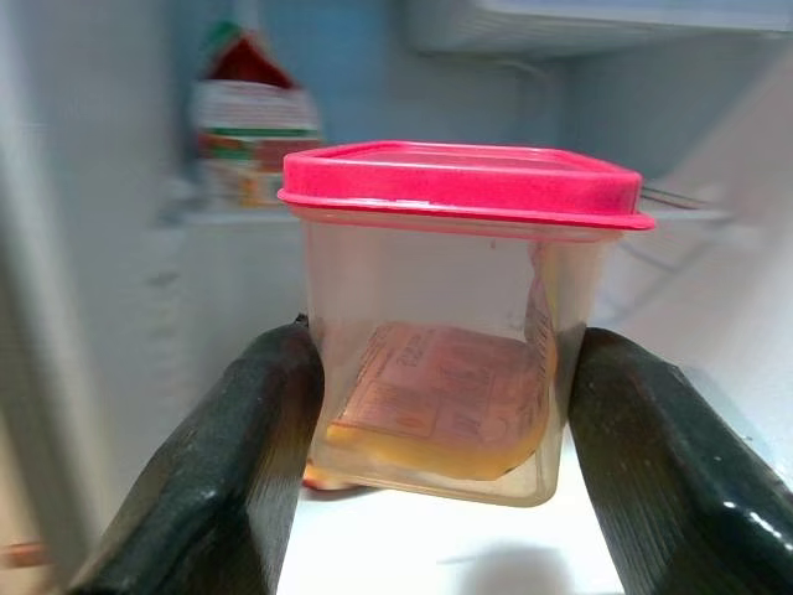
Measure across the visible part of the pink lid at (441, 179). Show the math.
True size ≈ 5.5 cm
Endpoints: (285, 169), (638, 193)
Size in the image = √((638 − 285)² + (193 − 169)²) = 354 px
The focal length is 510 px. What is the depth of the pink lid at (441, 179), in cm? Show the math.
Distance = focal length × true size / size in the image = 510 × 5.5 / 354 = 7.9 cm
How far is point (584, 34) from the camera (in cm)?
29.4
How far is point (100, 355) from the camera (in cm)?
21.5
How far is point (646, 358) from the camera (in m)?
0.080
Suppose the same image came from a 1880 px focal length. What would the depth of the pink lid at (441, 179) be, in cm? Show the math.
Distance = focal length × true size / size in the image = 1880 × 5.5 / 354 = 29.2 cm
